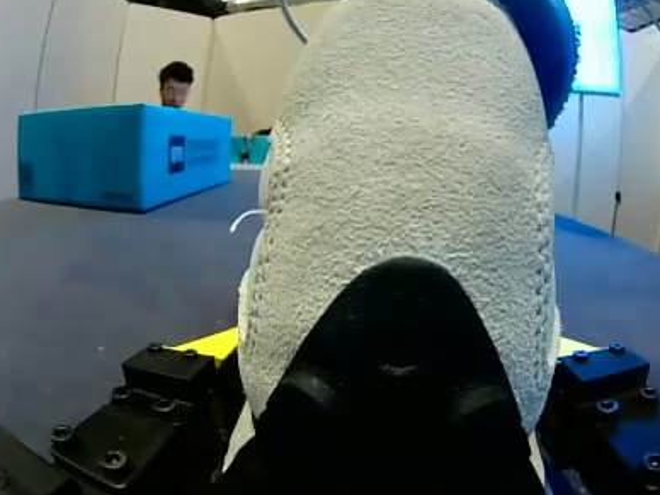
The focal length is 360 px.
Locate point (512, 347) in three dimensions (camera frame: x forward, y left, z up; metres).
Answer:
(0.064, -0.035, -0.021)

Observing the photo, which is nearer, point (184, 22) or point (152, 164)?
point (152, 164)

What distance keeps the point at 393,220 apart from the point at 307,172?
0.021 m

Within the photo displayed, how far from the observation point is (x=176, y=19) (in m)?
2.255

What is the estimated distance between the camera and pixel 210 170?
0.654m

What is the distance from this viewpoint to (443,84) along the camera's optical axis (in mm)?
71

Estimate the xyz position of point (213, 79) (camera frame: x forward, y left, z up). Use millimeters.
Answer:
(2552, 980, 1292)

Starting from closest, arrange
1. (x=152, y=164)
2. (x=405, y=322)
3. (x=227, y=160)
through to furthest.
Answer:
(x=405, y=322)
(x=152, y=164)
(x=227, y=160)

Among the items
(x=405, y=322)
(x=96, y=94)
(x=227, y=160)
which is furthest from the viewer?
(x=96, y=94)

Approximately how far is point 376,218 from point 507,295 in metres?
0.030

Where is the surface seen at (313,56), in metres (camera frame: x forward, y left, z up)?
(0.080, 0.005, 0.047)

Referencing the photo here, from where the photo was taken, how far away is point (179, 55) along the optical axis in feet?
7.789

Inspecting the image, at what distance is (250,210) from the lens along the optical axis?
0.496 metres

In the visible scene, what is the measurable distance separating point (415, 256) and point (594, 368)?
5.9 centimetres

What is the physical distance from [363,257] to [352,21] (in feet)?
0.195

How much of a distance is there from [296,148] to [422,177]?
1.12 inches

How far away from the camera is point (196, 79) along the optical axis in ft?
8.292

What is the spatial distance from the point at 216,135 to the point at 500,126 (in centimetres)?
68.4

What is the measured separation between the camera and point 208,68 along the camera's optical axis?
2.556m

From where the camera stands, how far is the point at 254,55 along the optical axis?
7.899 ft

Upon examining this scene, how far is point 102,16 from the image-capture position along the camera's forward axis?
1.727m

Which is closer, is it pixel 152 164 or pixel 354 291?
pixel 354 291

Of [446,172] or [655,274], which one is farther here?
[655,274]
